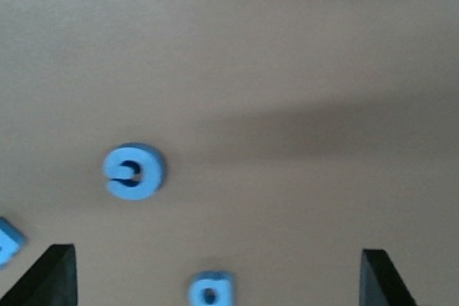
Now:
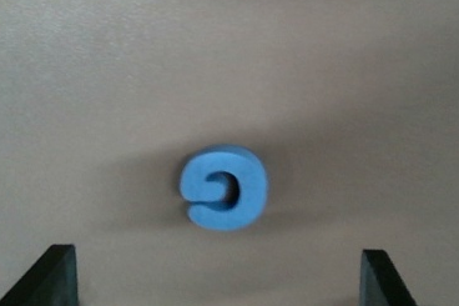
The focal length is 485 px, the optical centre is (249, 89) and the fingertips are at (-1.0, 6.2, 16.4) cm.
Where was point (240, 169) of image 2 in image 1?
[145, 160]
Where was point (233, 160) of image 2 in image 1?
[141, 154]
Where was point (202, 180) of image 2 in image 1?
[118, 164]
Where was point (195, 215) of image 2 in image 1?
[110, 186]
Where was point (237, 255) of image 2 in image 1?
[137, 218]
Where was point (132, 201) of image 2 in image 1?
[72, 171]
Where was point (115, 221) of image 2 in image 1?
[59, 183]
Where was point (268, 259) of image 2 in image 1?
[158, 223]
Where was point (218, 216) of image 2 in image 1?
[126, 190]
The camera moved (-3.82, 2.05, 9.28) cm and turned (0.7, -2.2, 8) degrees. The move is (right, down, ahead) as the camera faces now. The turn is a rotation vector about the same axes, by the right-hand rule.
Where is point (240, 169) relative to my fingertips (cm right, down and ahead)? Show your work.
Same point in image 1: (145, 160)
Lens distortion: small
Without the rotation = (145, 160) rotated by (-0.7, 2.2, -8) degrees = (175, 178)
Shift in x = 175 - 240 = -65 px
Pixels from centre = 175 - 249 = -74 px
Depth = (focal length · move right - pixels from centre · move ahead) / shift = (485 · (-3.82) - (-74) · 9.28) / (-65) = (-1852.7 - (-686.72)) / (-65) = -1165.98 / (-65) = 17.9 cm
Right of the camera = (x - centre x) · depth / focal length = (240 - 249) · 17.9 / 485 = -0.3 cm
Down from the camera = (y - centre y) · depth / focal length = (169 - 89) · 17.9 / 485 = 3.0 cm
From the fingertips = (right, down, depth) - fingertips = (-0.3, 3.0, 17.9) - (-1.0, 6.2, 16.4) = (0.7, -3.2, 1.5) cm
Is that point where the fingertips would close? no
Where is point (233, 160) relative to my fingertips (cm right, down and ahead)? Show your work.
Same point in image 1: (141, 154)
Lens distortion: small
Without the rotation = (141, 154) rotated by (-0.7, 2.2, -8) degrees = (171, 173)
Shift in x = 171 - 233 = -62 px
Pixels from centre = 171 - 249 = -78 px
Depth = (focal length · move right - pixels from centre · move ahead) / shift = (485 · (-3.82) - (-78) · 9.28) / (-62) = (-1852.7 - (-723.84)) / (-62) = -1128.86 / (-62) = 18.2 cm
Right of the camera = (x - centre x) · depth / focal length = (233 - 249) · 18.2 / 485 = -0.6 cm
Down from the camera = (y - centre y) · depth / focal length = (160 - 89) · 18.2 / 485 = 2.7 cm
From the fingertips = (right, down, depth) - fingertips = (-0.6, 2.7, 18.2) - (-1.0, 6.2, 16.4) = (0.4, -3.5, 1.8) cm
Is that point where the fingertips would close? no
